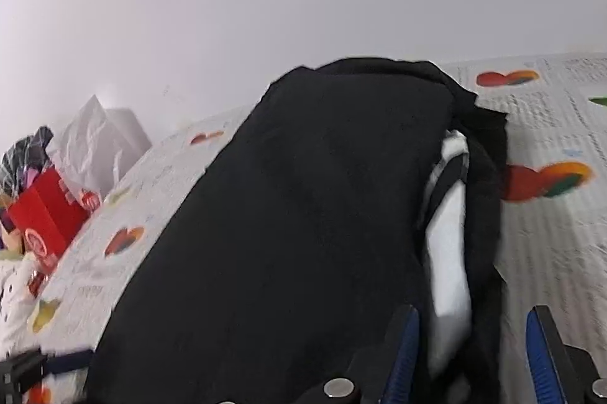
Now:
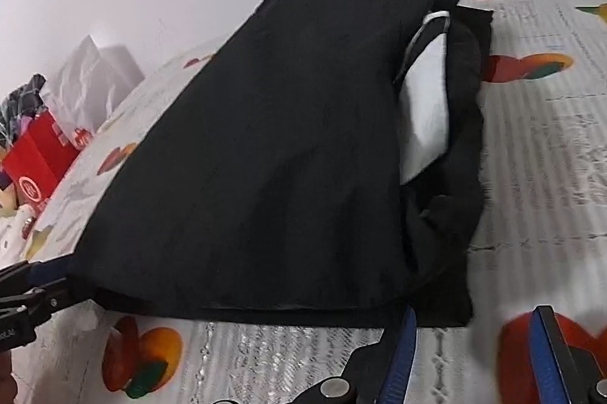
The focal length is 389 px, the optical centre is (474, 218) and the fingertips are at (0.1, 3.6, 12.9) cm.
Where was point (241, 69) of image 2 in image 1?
[254, 174]
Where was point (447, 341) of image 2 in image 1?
out of view
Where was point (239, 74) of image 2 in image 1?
[252, 181]
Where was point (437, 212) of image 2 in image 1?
out of view
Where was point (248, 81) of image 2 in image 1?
[262, 192]
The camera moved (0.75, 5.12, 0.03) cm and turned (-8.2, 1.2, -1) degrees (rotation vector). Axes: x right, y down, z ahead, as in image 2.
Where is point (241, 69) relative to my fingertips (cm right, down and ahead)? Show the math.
In image 1: (254, 174)
Lens distortion: too large to triangulate
Depth ≈ 22.6 cm
Right of the camera ≈ -16.6 cm
Down from the camera ≈ -10.7 cm
Offset = (right, down, depth) - fingertips = (-16.6, -10.7, 22.6) - (0.1, 3.6, 12.9) = (-16.7, -14.3, 9.7) cm
Between the fingers? no
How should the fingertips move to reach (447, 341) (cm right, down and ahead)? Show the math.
In image 1: out of view, so can't triangulate
Depth ≈ 15.3 cm
Right of the camera ≈ -1.1 cm
Down from the camera ≈ 5.0 cm
Offset = (right, down, depth) - fingertips = (-1.1, 5.0, 15.3) - (0.1, 3.6, 12.9) = (-1.2, 1.4, 2.4) cm
Between the fingers? no
